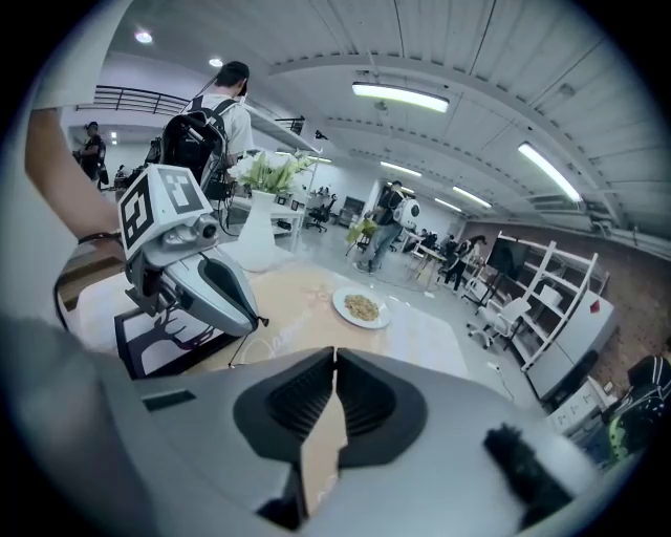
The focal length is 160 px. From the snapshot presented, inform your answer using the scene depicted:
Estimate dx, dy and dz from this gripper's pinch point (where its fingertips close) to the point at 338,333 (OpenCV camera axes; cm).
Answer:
(0.5, 7.3, 19.5)

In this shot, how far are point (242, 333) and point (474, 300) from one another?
4.496 metres

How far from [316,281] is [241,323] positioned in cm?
31.7

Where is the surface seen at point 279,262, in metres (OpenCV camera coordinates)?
(-0.190, -0.023, 0.481)

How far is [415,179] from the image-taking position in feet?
14.373

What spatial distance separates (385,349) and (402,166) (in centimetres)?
536.5

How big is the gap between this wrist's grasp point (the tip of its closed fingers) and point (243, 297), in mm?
111

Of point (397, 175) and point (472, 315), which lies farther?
point (397, 175)

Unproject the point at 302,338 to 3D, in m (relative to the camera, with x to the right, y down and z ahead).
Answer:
(-0.065, 0.121, 0.263)

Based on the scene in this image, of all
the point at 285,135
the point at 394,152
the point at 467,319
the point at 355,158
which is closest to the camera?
the point at 285,135

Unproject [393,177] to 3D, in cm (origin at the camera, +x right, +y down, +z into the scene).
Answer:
(174.3, -296.6, 449.6)

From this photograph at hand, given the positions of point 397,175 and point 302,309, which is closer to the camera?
point 302,309

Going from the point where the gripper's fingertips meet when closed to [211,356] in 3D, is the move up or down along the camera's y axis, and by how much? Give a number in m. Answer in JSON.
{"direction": "down", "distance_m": 0.070}

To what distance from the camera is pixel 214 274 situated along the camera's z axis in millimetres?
149

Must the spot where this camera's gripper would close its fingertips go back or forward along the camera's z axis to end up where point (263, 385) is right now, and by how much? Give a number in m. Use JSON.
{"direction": "back", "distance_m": 0.053}

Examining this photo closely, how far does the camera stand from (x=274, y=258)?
19.37 inches

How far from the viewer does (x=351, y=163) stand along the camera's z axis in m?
4.459

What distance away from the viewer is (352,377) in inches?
3.38

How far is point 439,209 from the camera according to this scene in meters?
4.591

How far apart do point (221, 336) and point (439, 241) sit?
234.99 inches

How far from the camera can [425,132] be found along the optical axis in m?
2.226

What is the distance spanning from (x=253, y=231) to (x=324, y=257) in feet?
8.075

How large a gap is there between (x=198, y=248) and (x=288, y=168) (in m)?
0.283

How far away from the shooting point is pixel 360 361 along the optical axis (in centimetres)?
8.9

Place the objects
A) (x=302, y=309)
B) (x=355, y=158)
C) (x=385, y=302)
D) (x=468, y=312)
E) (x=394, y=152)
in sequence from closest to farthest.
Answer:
1. (x=302, y=309)
2. (x=385, y=302)
3. (x=468, y=312)
4. (x=394, y=152)
5. (x=355, y=158)

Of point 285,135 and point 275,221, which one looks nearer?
point 285,135

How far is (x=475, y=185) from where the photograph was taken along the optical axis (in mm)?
3176
